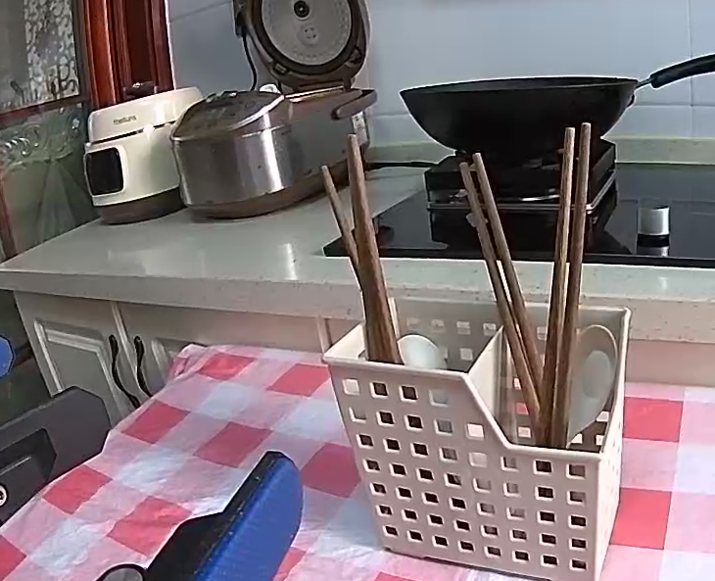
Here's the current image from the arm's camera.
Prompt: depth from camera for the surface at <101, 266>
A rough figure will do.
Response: The surface at <101, 266> is at a depth of 856 millimetres.

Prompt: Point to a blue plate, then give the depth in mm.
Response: I don't see any blue plate in this image.

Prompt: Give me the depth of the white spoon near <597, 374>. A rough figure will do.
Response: Seen from the camera, the white spoon near <597, 374> lies at a depth of 319 millimetres.

